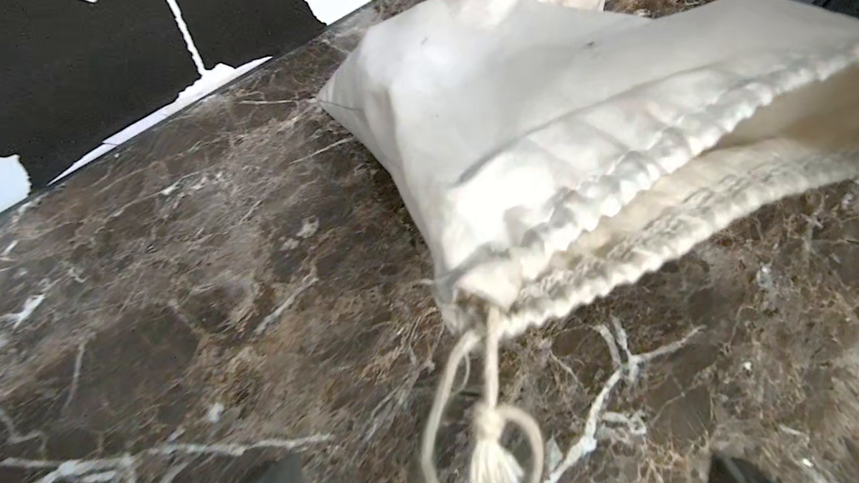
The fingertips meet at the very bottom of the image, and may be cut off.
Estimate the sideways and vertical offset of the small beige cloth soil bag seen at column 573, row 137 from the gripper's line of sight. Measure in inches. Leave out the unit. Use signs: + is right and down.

0.8, -1.7

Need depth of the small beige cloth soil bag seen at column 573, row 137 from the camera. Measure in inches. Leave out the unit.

5.3

